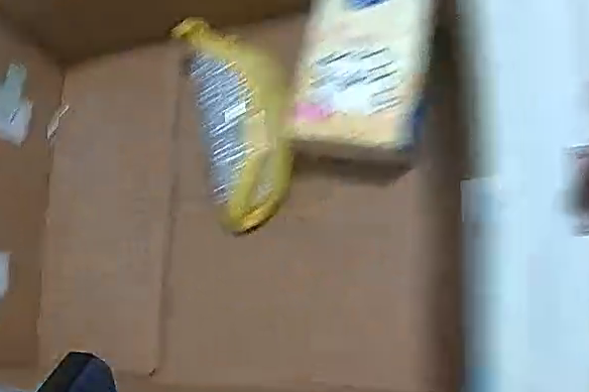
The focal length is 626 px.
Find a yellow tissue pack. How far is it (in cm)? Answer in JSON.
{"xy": [366, 76], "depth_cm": 30.0}
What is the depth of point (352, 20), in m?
0.309
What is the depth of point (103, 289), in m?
0.372
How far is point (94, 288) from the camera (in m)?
0.376
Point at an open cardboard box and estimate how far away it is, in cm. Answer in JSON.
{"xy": [296, 303], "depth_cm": 33.2}
